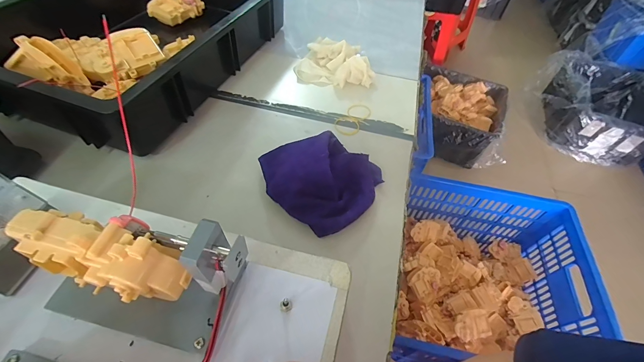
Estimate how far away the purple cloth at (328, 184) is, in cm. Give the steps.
Endpoints: (280, 145), (361, 216)
True span ≈ 12.7 cm
Span in the image = √((361 − 280)² + (216 − 145)²) = 108 px
Focal length ≈ 300 px
Depth = focal length × true span ÷ span in the image = 300 × 12.7 ÷ 108 = 35.3 cm
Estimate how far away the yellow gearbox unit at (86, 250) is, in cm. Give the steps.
Endpoints: (7, 223), (191, 278)
True span ≈ 11.4 cm
Span in the image = √((191 − 7)² + (278 − 223)²) = 192 px
Depth = focal length × true span ÷ span in the image = 300 × 11.4 ÷ 192 = 17.8 cm
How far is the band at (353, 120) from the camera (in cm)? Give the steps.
Endpoints: (339, 133), (367, 106)
True span ≈ 5.9 cm
Span in the image = √((367 − 339)² + (133 − 106)²) = 39 px
Depth = focal length × true span ÷ span in the image = 300 × 5.9 ÷ 39 = 45.4 cm
